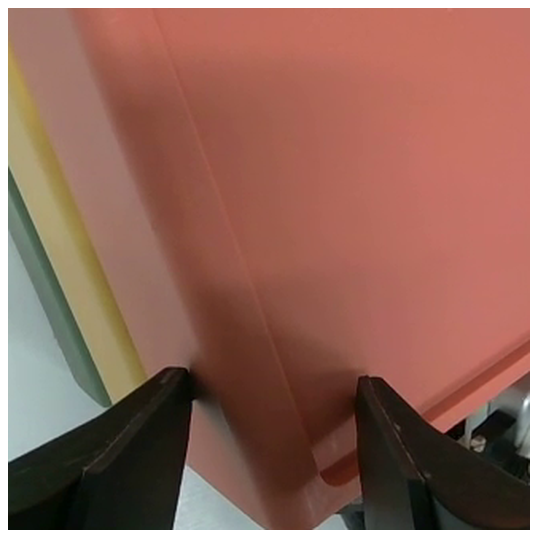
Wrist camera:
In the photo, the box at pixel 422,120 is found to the right of the gripper.
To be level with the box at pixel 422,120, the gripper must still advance fifty millimetres.
